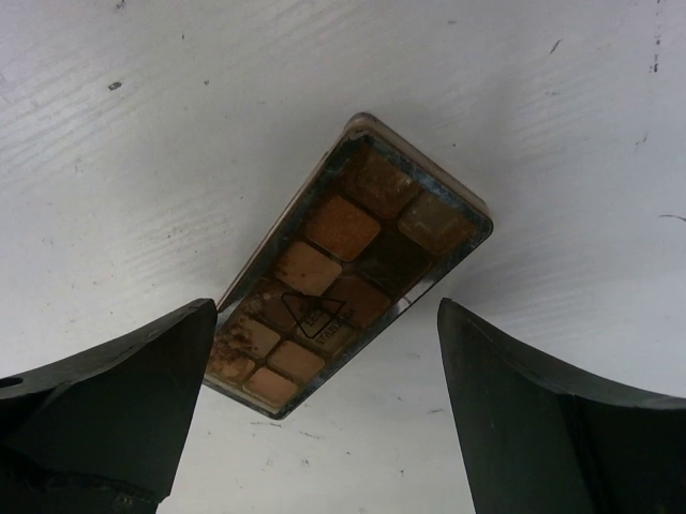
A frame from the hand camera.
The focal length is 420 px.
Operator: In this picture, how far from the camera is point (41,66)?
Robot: The z-distance from the camera to point (41,66) is 119 mm.
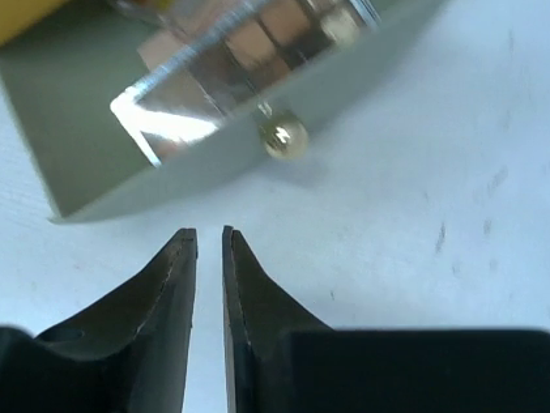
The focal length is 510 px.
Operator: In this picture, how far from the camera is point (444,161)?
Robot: The z-distance from the camera to point (444,161) is 280 mm.
